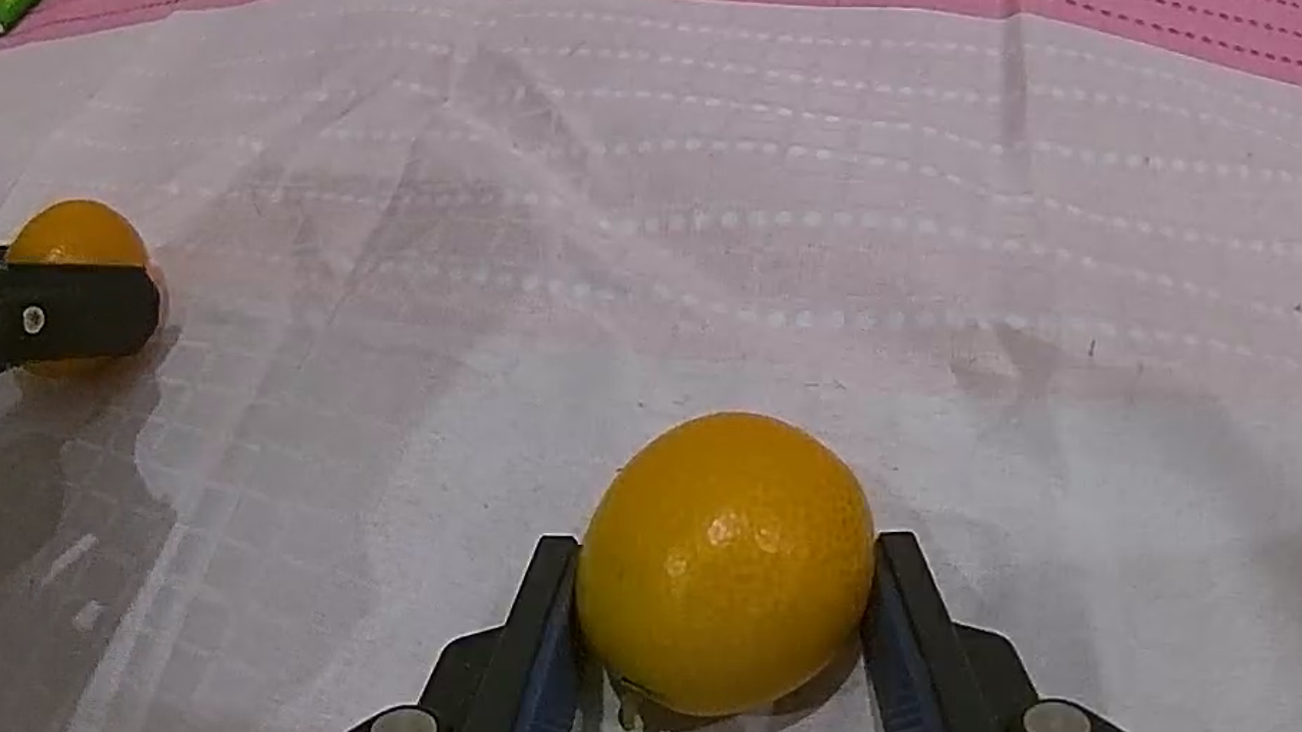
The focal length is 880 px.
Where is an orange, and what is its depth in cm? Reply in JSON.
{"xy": [723, 576], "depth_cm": 9.7}
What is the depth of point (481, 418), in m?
0.15
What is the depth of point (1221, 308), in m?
0.15
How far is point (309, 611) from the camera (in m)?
0.13
